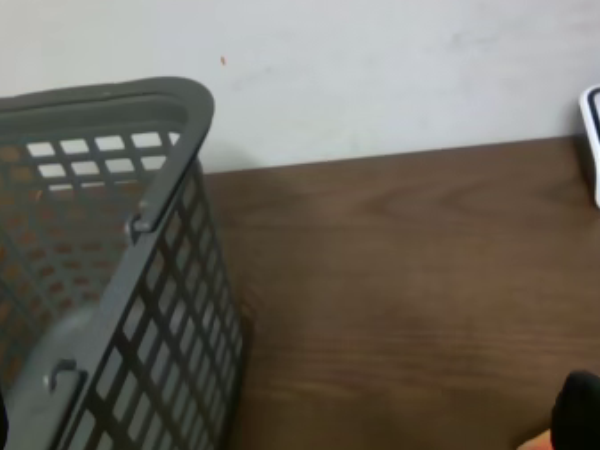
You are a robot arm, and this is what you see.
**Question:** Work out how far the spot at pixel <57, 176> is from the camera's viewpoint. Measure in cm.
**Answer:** Estimated at 51.2 centimetres.

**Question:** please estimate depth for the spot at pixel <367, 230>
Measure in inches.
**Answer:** Roughly 26.6 inches from the viewpoint.

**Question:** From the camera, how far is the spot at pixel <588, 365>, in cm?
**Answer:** Close to 50.2 centimetres.

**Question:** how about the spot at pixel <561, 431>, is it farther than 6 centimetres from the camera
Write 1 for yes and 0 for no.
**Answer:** 1

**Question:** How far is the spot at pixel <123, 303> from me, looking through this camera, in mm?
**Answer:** Somewhere near 291 millimetres.

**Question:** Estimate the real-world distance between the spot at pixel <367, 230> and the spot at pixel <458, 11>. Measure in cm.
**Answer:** About 26.2 centimetres, straight-line.

